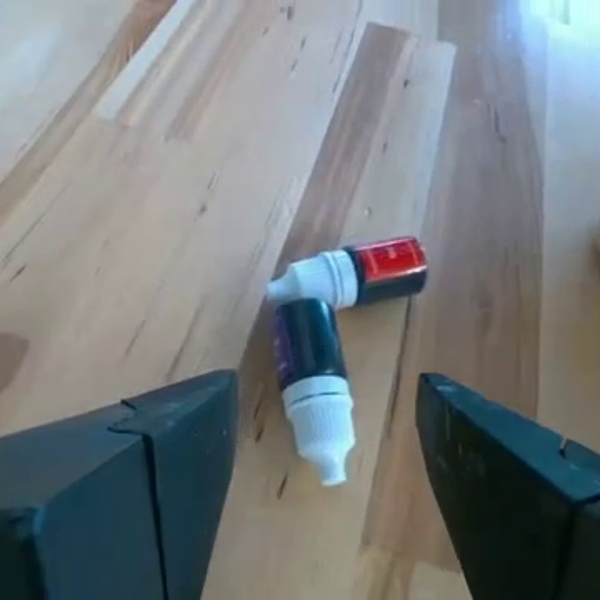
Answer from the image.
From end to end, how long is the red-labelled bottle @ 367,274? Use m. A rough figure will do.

0.05 meters

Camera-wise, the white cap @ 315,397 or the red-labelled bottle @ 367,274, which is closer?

the white cap

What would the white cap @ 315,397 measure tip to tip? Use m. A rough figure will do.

0.03 meters

